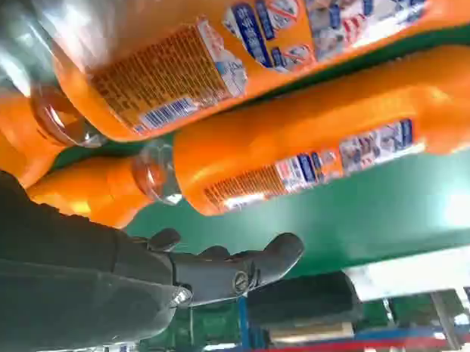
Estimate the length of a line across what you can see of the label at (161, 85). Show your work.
True size ≈ 7.4 cm
Opposite edges: (113, 111), (229, 51)
Apparent size = √((229 − 113)² + (111 − 51)²) = 131 px
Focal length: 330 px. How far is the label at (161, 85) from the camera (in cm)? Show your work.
Depth = focal length × true size / apparent size = 330 × 7.4 / 131 = 18.6 cm
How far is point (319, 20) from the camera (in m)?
0.157
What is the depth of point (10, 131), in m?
0.231
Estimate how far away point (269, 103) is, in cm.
25.4
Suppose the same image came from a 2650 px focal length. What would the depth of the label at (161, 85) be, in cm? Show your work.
Depth = focal length × true size / apparent size = 2650 × 7.4 / 131 = 149.7 cm
